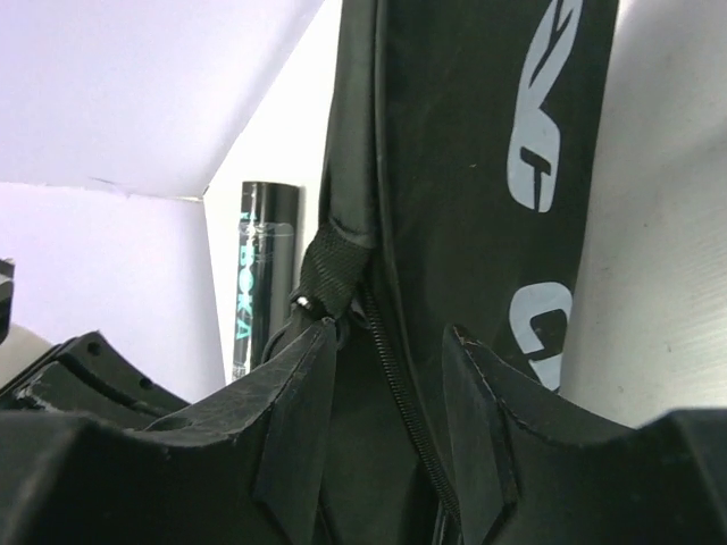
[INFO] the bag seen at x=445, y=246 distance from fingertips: 6 cm
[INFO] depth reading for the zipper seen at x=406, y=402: 19 cm
